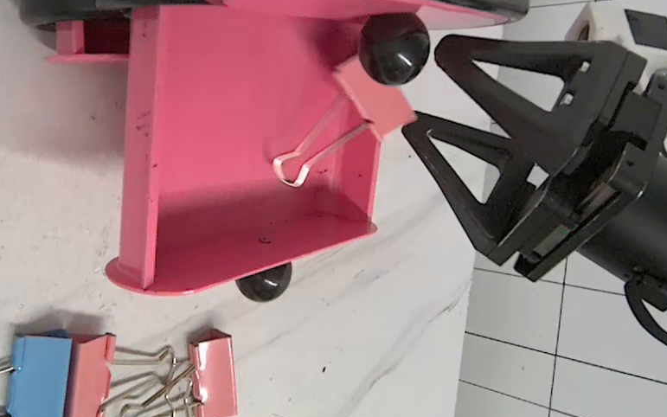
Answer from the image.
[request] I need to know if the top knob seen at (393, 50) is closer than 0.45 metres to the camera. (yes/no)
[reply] yes
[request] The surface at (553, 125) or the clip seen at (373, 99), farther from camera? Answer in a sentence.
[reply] Between the surface at (553, 125) and the clip seen at (373, 99), the greater distance from the camera belongs to the clip seen at (373, 99).
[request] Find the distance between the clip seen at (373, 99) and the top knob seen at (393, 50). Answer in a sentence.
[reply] As the crow flies, the clip seen at (373, 99) to the top knob seen at (393, 50) is 0.034 metres.
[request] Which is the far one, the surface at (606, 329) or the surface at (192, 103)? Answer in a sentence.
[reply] Between the surface at (606, 329) and the surface at (192, 103), the greater distance from the camera belongs to the surface at (606, 329).
